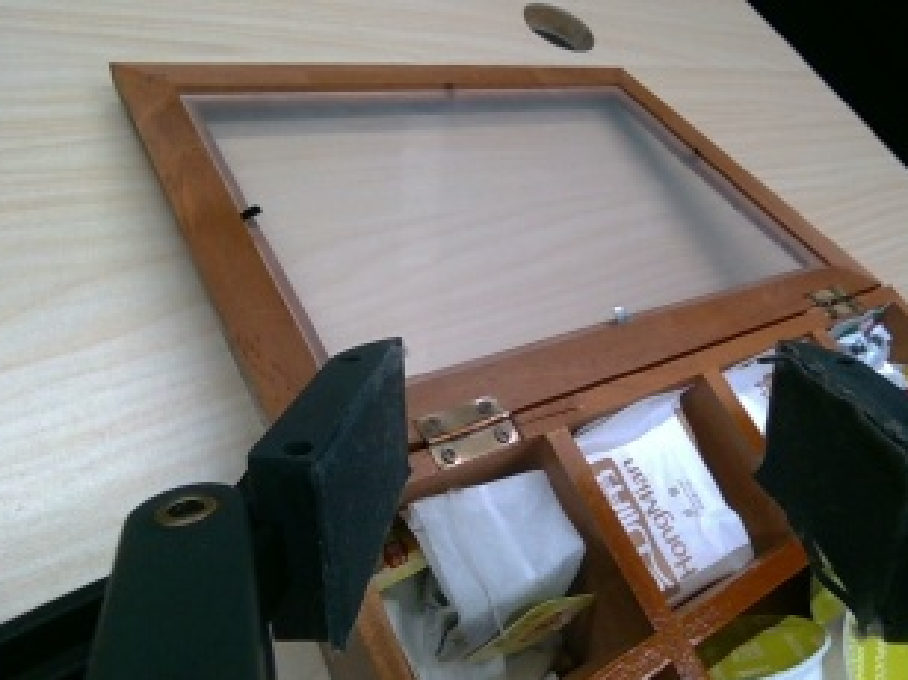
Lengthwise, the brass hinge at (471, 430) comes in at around 2.2 cm.
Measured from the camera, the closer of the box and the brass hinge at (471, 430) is the brass hinge.
